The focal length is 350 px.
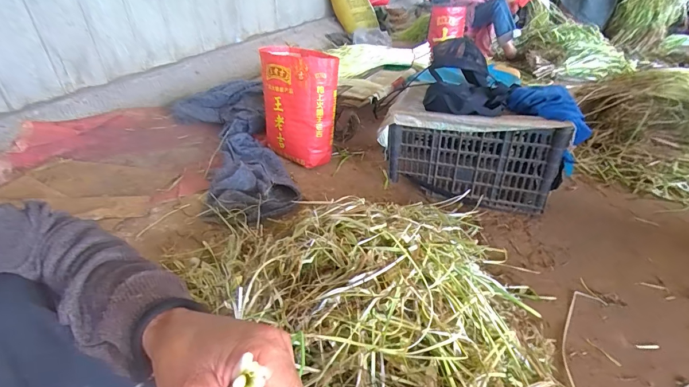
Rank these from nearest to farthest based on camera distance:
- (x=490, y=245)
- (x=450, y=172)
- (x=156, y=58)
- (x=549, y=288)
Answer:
(x=549, y=288) → (x=490, y=245) → (x=450, y=172) → (x=156, y=58)

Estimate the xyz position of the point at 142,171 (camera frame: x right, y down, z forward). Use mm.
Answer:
(-780, -87, 1372)

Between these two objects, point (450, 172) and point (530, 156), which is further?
point (450, 172)

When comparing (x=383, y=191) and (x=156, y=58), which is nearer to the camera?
(x=383, y=191)

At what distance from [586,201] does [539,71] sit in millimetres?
1581

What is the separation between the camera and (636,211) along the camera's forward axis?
1.13 m

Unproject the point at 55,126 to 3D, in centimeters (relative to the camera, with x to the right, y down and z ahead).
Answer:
(-123.5, -28.5, 152.3)

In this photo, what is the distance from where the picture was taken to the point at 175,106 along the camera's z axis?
5.688 feet

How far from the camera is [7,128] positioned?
57.27 inches

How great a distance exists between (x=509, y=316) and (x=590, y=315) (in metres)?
0.26

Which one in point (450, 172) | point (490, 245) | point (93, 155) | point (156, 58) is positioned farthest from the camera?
point (156, 58)

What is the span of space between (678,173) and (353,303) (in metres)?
1.42

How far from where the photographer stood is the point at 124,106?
5.887 feet

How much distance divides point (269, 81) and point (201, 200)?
47.7 centimetres

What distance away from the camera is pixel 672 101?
51.70 inches

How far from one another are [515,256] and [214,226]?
861mm

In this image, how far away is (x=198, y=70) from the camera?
2228 mm

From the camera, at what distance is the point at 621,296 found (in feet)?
2.71

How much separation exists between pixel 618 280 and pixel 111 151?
179.6cm

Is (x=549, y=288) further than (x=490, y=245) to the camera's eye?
No

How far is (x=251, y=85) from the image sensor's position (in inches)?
66.90

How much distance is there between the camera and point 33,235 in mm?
280

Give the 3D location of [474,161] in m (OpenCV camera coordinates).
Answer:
(0.403, -0.100, 1.088)
